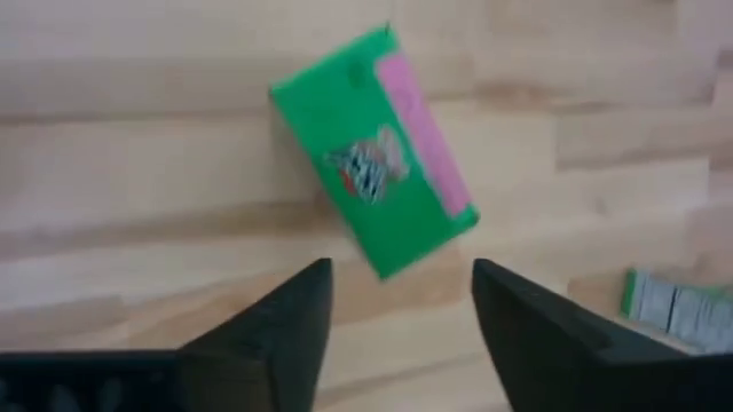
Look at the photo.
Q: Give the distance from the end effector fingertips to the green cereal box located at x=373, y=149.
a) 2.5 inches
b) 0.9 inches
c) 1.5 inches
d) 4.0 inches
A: c)
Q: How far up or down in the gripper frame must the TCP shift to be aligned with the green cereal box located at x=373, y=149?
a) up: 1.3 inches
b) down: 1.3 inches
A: a)
